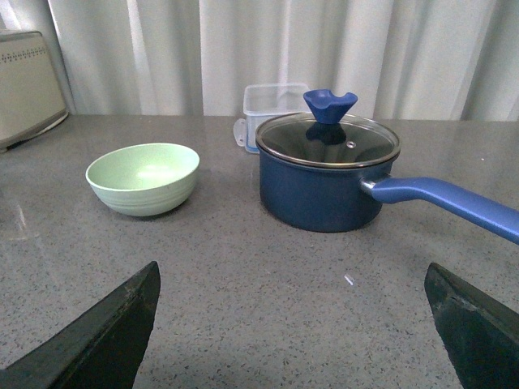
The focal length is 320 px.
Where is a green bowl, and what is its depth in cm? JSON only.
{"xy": [143, 179], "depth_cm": 44.8}
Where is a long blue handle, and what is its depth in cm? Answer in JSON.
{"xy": [442, 203], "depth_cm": 25.9}
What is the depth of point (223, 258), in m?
0.331
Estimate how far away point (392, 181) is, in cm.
30.3
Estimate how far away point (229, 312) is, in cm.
27.2
